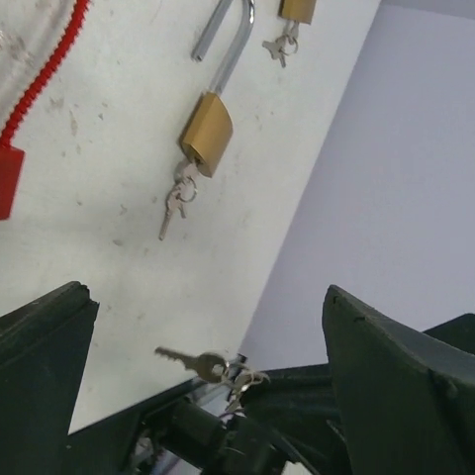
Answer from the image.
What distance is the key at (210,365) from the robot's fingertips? 47 millimeters
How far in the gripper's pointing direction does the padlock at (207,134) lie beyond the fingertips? 185 millimeters
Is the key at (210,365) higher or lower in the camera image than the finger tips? lower
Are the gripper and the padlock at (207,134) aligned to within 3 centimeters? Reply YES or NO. NO
